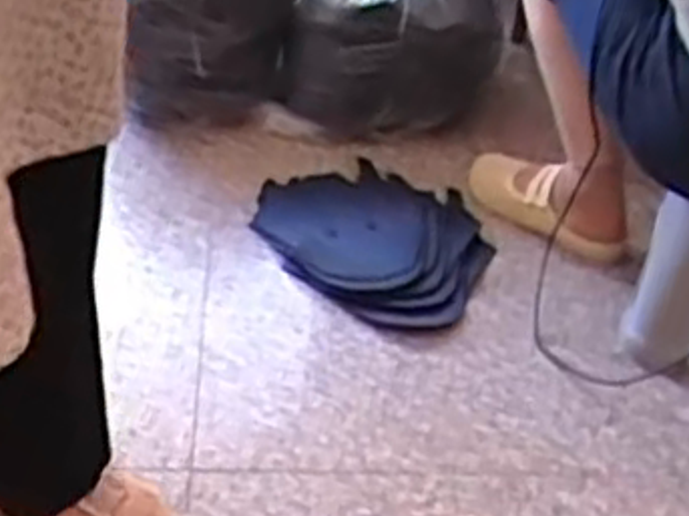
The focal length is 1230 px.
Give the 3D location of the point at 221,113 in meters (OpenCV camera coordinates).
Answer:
(-0.170, -0.201, 1.708)

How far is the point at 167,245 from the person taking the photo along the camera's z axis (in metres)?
1.512

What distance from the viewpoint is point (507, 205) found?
62.58 inches

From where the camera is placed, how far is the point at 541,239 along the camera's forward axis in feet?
5.094

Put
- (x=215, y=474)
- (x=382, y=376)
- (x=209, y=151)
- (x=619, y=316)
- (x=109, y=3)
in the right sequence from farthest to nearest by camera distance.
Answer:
(x=209, y=151) → (x=619, y=316) → (x=382, y=376) → (x=215, y=474) → (x=109, y=3)

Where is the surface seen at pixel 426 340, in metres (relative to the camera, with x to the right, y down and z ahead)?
(0.092, 0.092, 1.377)

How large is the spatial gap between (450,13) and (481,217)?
310 millimetres

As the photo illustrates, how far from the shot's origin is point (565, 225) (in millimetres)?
1533

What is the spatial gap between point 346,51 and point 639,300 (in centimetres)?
58.6

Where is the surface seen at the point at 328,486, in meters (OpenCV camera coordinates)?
(-0.015, 0.220, 1.187)

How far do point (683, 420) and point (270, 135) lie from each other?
716mm

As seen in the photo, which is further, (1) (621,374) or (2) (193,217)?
(2) (193,217)

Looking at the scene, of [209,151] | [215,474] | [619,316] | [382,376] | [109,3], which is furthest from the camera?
[209,151]

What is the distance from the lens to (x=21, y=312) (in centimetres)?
70.7

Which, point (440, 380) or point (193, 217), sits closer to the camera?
point (440, 380)

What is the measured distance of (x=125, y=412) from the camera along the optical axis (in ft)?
4.065

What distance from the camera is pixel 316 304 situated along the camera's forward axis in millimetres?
1420

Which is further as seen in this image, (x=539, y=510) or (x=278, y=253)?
(x=278, y=253)

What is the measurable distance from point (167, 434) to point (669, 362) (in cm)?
54.6

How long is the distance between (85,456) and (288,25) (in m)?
0.826

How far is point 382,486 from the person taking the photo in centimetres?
118.9

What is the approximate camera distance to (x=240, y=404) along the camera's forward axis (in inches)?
50.33

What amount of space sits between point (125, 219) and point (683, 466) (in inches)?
28.82
